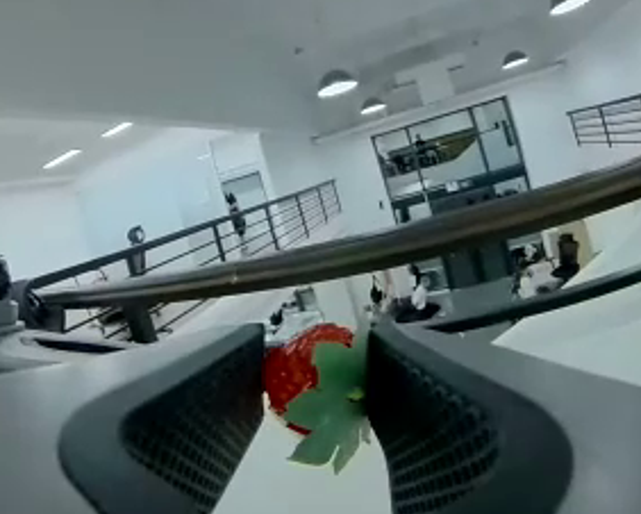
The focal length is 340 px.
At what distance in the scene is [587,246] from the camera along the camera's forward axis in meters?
7.115

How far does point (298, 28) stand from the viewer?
3919mm

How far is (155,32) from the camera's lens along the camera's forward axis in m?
2.771

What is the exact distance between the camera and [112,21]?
2.310 m

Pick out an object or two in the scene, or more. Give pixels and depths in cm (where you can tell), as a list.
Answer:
- strawberry [298,378]: 13.6 cm
- green leaves [330,433]

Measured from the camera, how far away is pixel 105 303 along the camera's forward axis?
3.456ft

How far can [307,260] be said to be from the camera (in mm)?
769

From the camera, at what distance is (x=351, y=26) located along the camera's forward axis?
4.287 metres

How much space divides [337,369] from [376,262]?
23.45 inches

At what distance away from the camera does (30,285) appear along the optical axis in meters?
1.076

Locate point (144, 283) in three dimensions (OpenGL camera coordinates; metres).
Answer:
(-0.511, -0.093, -0.970)

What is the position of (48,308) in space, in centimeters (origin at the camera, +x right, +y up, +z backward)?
(-94.4, -22.9, -106.6)

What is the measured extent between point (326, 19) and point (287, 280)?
4502 mm
